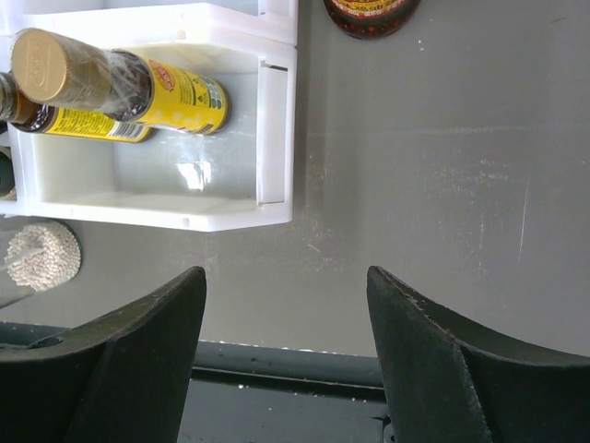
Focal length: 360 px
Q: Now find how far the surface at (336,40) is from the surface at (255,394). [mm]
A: Looks like 305 mm.
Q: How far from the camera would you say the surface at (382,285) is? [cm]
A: It's about 12.5 cm away.
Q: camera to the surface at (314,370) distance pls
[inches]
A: I'd estimate 12.6 in.
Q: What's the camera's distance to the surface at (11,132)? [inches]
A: Estimated at 9.7 in.
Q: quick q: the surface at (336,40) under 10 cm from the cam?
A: no
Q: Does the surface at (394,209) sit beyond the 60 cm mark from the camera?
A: no
